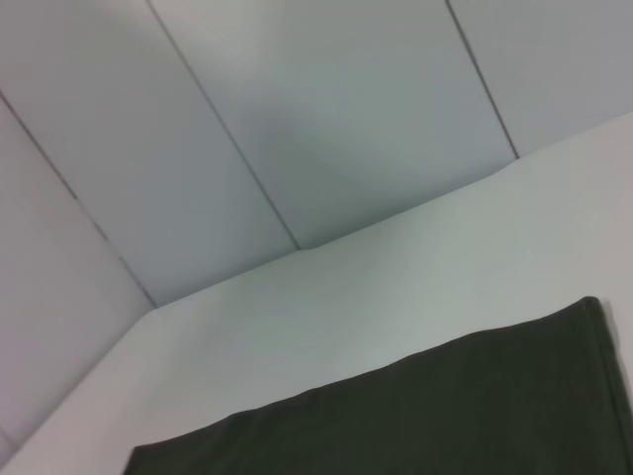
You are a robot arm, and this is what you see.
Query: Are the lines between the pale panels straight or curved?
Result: The lines between the panels are mostly straight.
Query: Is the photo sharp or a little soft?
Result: It's a little soft, with slightly blurred edges.
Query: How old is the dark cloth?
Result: The photo can't show how old the cloth is.
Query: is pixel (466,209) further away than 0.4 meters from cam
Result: Yes.
